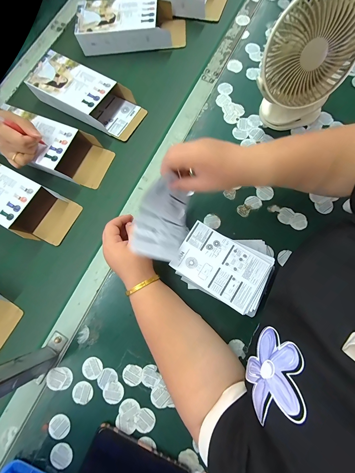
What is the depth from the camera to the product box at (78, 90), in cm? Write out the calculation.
Edge pixels: (34, 69), (140, 122)
Real size parallel to the image plane ≈ 26.2 cm
Size in the image = √((140 - 34)² + (122 - 69)²) = 119 px
Focal length ≈ 220 px
Depth = focal length × real size / size in the image = 220 × 26.2 / 119 = 48.4 cm
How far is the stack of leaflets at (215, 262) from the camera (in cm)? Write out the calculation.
Edge pixels: (180, 246), (264, 288)
Real size parallel to the image plane ≈ 16.5 cm
Size in the image = √((264 - 180)² + (288 - 246)²) = 94 px
Depth = focal length × real size / size in the image = 220 × 16.5 / 94 = 38.6 cm
